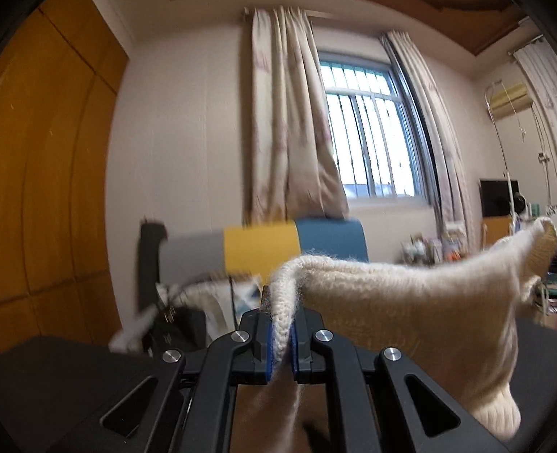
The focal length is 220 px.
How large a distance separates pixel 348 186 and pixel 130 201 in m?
1.567

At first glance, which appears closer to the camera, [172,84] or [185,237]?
[185,237]

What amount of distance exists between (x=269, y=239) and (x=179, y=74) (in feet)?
4.923

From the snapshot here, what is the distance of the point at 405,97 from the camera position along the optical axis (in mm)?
1581

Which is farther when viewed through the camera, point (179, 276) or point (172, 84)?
point (172, 84)

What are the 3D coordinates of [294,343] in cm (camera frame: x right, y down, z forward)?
(0.6, 4.5, 7.8)

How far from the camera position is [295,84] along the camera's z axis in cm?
121.1

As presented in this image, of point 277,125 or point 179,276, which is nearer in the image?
point 179,276

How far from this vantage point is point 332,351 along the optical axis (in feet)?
0.217

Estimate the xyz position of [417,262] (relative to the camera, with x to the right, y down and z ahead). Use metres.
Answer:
(0.910, 0.228, 1.241)

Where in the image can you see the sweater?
[409, 312]

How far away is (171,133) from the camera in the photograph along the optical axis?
4.324ft

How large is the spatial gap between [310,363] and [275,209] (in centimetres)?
119.6

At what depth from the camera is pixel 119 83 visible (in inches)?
49.66

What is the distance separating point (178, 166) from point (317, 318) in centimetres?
146.0

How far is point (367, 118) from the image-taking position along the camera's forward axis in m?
1.632

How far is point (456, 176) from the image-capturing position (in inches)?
50.19

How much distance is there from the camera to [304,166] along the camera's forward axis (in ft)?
3.827
